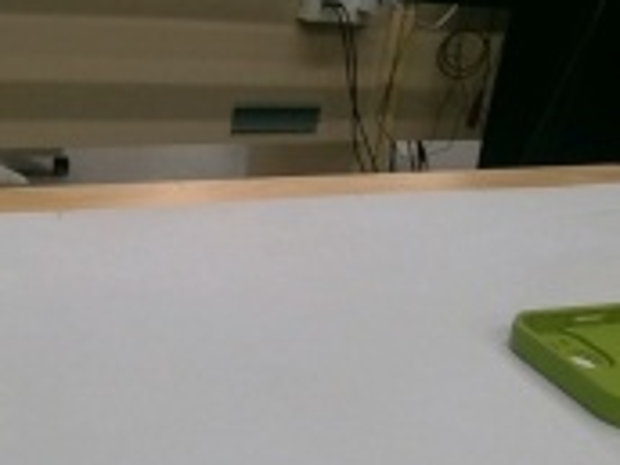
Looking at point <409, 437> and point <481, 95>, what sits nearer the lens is point <409, 437>.
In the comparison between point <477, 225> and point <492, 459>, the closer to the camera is point <492, 459>.
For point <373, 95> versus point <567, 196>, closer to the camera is point <567, 196>.
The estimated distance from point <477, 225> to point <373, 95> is 51.7 inches.
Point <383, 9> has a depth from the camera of 68.4 inches.
